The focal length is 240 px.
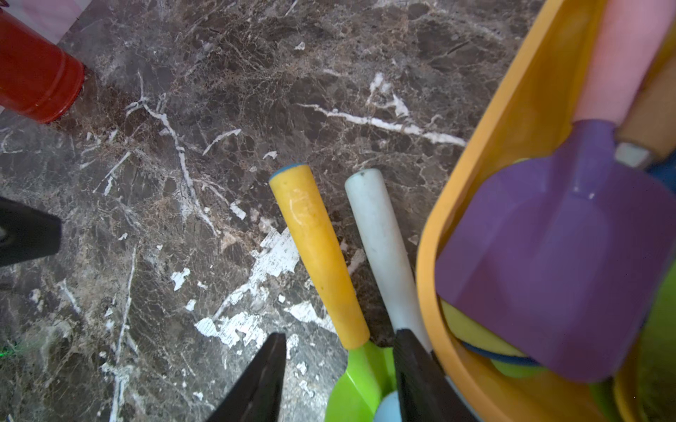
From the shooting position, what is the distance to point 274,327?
0.537 ft

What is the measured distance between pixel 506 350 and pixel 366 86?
0.18 meters

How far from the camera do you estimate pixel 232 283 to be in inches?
7.06

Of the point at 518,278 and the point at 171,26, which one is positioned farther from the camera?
the point at 171,26

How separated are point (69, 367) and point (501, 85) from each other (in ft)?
1.17

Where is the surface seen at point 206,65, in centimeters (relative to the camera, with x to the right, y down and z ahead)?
(-13.3, -14.1, 24.5)

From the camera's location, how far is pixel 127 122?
25.7 cm

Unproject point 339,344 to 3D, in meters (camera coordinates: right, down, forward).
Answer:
(0.003, 0.079, 0.150)

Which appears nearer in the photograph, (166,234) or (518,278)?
(518,278)

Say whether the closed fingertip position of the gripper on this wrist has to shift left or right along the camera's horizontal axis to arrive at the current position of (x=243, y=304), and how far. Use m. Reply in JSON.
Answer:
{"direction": "left", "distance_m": 0.067}

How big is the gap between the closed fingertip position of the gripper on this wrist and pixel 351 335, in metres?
0.04

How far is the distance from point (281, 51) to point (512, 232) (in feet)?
0.75

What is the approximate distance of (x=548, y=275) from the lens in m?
0.11

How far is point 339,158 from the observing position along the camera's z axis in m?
0.18

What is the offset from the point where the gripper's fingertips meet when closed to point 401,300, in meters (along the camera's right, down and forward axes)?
(0.036, -0.005, 0.035)

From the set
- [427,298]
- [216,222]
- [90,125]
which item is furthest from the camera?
[90,125]

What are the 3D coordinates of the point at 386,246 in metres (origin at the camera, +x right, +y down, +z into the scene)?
(0.030, 0.019, 0.136)

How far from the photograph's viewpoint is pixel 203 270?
7.43 inches

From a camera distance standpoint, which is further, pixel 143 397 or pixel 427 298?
pixel 143 397

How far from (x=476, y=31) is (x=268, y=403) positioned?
0.806 ft

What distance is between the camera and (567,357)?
3.65 inches

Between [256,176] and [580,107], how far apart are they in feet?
0.66

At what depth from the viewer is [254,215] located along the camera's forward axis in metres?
0.19

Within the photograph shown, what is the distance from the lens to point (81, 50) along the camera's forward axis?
1.043 feet

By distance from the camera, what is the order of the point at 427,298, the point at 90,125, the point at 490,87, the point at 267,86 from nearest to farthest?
the point at 427,298 → the point at 490,87 → the point at 267,86 → the point at 90,125

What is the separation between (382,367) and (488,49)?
21.2 cm

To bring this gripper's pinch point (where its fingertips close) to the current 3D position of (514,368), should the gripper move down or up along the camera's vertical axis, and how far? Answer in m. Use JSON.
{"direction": "down", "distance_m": 0.017}
